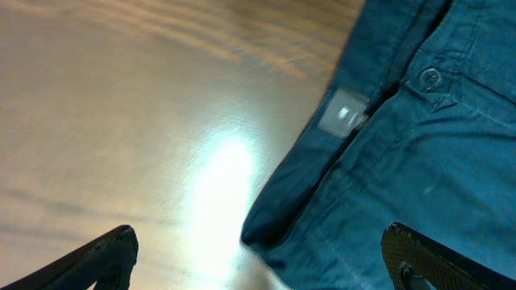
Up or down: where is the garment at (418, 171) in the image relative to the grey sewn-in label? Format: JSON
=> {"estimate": "down"}
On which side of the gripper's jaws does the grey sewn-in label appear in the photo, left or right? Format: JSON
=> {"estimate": "right"}
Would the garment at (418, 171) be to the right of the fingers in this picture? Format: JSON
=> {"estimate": true}
